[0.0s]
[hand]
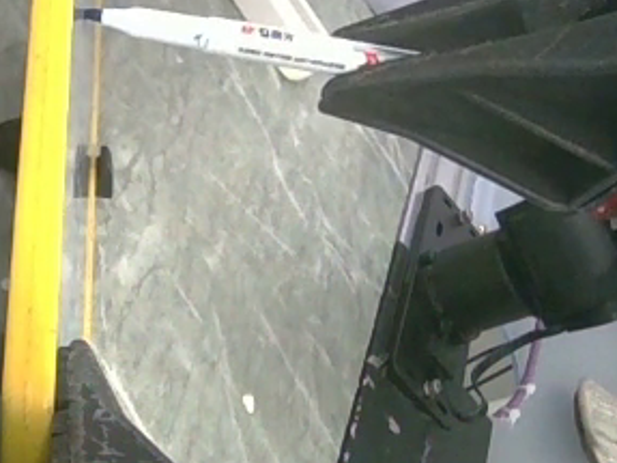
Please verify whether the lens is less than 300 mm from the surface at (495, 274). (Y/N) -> N
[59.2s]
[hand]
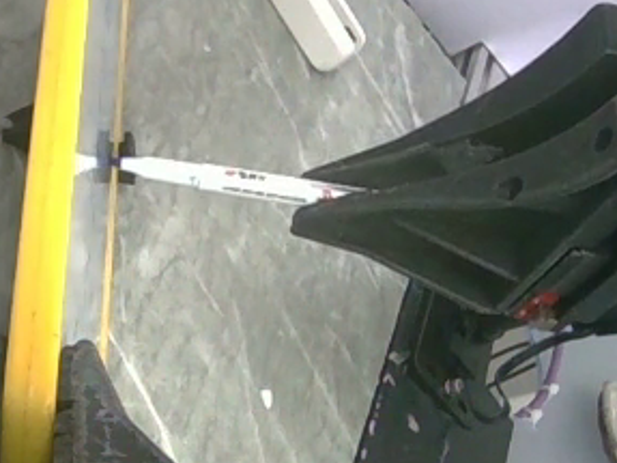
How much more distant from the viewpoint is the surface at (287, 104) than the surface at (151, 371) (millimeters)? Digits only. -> 172
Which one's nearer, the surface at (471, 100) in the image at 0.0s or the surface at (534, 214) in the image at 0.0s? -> surface at (471, 100) in the image at 0.0s
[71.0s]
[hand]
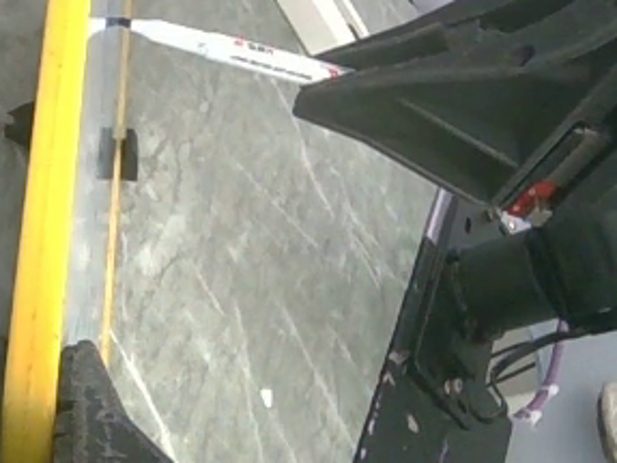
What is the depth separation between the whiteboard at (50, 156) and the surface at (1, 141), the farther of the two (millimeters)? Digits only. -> 301
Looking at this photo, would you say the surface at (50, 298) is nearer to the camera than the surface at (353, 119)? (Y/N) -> Y
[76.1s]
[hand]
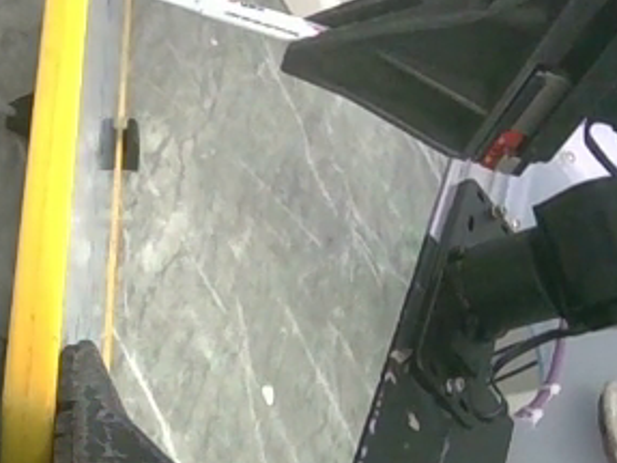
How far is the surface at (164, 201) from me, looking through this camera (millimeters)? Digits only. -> 494
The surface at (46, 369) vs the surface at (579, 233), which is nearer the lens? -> surface at (46, 369)
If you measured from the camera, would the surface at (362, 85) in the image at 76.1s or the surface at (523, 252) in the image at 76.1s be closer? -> surface at (362, 85) in the image at 76.1s
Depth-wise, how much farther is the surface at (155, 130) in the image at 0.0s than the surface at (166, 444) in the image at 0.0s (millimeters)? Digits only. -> 83
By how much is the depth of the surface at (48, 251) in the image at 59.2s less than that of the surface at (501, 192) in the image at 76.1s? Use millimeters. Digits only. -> 659
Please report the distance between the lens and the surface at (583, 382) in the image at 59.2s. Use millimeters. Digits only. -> 803
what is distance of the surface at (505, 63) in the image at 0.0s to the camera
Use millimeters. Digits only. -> 254
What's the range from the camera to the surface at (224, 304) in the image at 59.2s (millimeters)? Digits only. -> 506
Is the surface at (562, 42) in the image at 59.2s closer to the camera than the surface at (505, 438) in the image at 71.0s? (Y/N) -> Y
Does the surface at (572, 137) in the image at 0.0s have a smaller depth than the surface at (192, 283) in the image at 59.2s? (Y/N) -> Y
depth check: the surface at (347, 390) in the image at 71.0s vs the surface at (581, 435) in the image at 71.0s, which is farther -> surface at (581, 435) in the image at 71.0s
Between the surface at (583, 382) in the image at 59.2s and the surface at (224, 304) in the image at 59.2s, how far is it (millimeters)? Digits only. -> 400
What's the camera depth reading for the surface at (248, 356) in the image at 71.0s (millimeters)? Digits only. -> 508
